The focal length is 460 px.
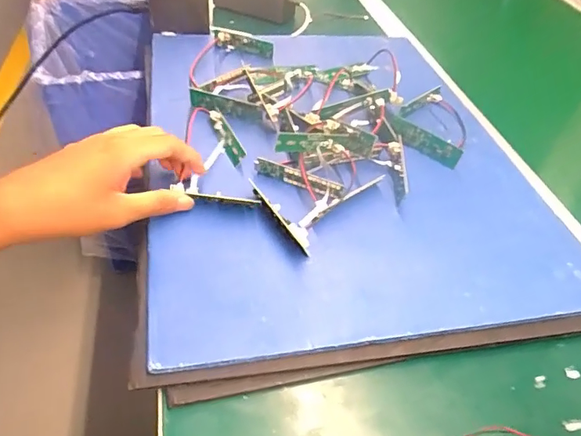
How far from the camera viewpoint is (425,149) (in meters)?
0.468

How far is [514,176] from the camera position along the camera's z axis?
460mm

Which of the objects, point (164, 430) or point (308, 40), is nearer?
point (164, 430)

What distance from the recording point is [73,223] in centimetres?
31.2

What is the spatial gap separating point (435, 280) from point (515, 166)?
7.74 inches

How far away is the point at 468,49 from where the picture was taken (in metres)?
1.655

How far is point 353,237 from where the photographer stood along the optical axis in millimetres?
379

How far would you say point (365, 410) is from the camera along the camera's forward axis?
0.964 ft

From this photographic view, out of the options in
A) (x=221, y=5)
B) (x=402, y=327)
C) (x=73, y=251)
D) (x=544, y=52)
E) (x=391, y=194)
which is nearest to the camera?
(x=402, y=327)

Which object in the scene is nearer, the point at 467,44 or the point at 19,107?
the point at 19,107

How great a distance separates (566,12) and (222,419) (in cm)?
169.9

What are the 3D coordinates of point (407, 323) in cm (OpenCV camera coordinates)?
(8.2, 7.4, 32.3)

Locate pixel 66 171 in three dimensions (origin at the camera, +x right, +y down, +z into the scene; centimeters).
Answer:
(-15.4, -3.2, 31.4)

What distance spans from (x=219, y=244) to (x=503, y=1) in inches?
59.30

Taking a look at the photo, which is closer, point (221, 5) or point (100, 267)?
point (221, 5)

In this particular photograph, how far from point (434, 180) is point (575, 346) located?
0.179 meters

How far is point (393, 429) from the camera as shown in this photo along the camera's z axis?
28.7 cm

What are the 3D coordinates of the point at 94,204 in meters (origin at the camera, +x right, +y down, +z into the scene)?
(-0.137, -0.010, 0.320)

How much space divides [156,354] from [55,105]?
2.424 ft

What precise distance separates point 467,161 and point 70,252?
3.434 ft

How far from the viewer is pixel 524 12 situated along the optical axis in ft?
4.896

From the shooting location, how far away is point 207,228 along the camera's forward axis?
37.3cm

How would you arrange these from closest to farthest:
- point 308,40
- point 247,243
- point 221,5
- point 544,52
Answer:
point 247,243 < point 308,40 < point 221,5 < point 544,52
